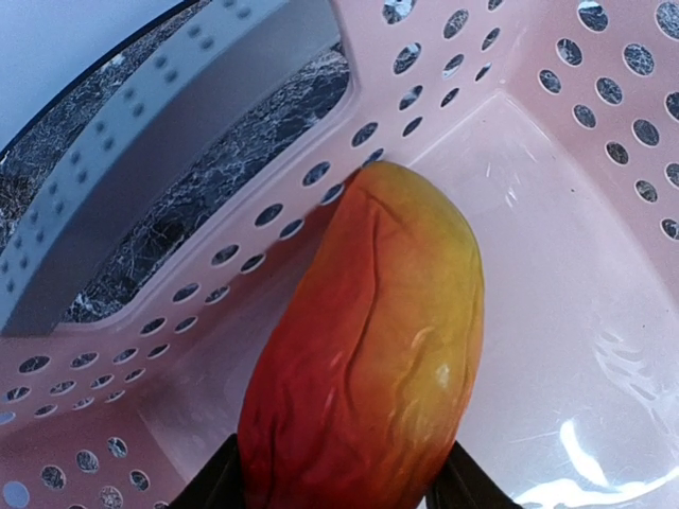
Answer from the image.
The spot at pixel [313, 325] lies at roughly 7 cm from the camera.
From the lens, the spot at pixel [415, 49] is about 6 cm away.
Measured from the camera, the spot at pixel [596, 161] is 9 cm away.
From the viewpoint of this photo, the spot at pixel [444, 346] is 7 cm away.
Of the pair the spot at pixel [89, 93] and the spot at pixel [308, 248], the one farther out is the spot at pixel [89, 93].
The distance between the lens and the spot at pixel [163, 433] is 12 cm.
